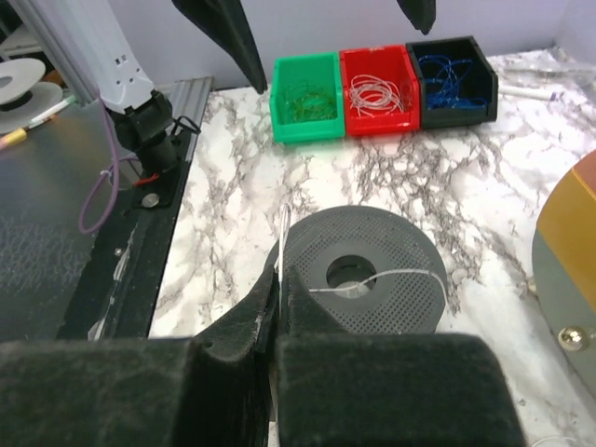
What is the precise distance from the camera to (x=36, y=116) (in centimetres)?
80.3

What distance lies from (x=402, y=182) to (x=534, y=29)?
517 mm

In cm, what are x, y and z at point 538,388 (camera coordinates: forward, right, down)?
(36.8, 24.3, 16.6)

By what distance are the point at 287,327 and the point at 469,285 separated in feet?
1.380

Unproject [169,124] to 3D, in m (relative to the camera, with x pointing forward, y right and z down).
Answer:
(0.582, -0.211, -0.163)

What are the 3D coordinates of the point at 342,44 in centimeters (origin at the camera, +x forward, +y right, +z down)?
(77.6, 8.8, -38.9)

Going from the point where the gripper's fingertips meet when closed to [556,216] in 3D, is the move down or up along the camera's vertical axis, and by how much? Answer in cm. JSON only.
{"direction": "up", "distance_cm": 2.9}

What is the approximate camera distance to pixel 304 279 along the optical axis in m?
0.405

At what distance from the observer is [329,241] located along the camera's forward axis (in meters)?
0.431

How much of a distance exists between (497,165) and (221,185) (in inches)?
17.37

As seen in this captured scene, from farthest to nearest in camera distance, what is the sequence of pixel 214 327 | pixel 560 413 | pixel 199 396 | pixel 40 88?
pixel 40 88 > pixel 560 413 > pixel 214 327 > pixel 199 396

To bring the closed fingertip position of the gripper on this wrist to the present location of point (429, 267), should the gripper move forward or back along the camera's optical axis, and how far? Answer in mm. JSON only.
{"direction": "forward", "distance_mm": 243}

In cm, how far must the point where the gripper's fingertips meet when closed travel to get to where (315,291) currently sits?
25.1

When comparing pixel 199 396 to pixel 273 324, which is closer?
pixel 199 396

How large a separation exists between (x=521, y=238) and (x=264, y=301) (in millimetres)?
478

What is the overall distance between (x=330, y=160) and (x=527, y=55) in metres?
0.483

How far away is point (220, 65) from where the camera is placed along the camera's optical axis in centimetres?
81.7

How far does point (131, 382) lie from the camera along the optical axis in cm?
3.1

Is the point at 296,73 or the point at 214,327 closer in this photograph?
the point at 214,327

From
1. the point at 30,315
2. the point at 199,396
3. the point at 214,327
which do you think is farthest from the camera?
the point at 30,315

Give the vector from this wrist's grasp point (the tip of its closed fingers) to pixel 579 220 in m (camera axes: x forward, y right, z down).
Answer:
(0.161, 0.246, -0.025)

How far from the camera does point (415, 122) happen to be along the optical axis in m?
0.591

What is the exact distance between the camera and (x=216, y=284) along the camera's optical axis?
0.495 m

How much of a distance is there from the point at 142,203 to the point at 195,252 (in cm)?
14.9

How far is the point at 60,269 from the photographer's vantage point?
0.543 m

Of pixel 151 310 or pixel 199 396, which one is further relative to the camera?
pixel 151 310

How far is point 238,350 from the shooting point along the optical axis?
0.067 metres
